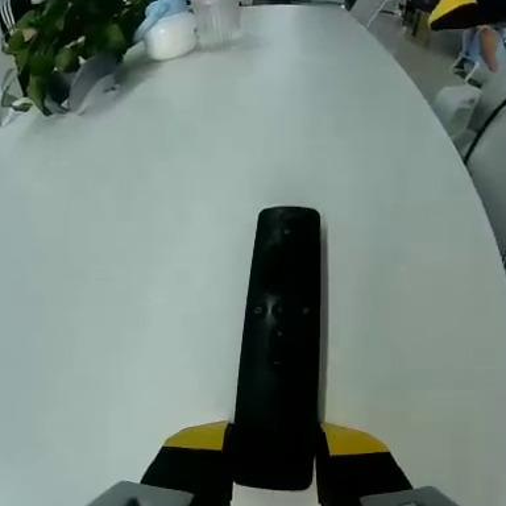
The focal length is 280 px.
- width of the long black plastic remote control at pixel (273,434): 3.4 centimetres.
